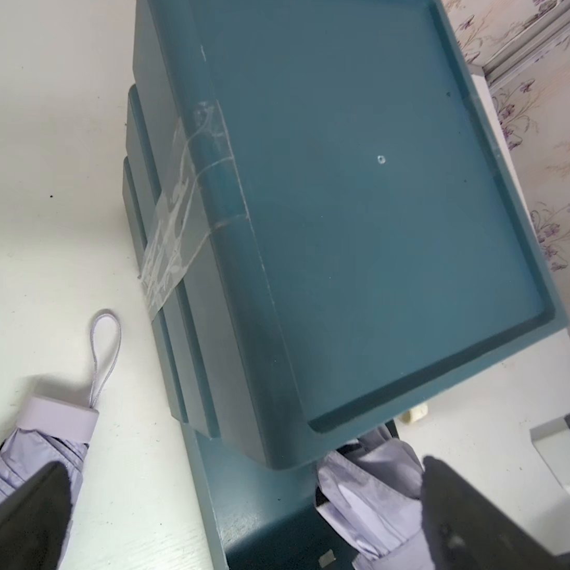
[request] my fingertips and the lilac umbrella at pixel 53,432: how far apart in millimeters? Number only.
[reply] 231
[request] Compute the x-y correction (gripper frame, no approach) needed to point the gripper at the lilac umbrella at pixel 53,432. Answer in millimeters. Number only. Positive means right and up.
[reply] -148, -127
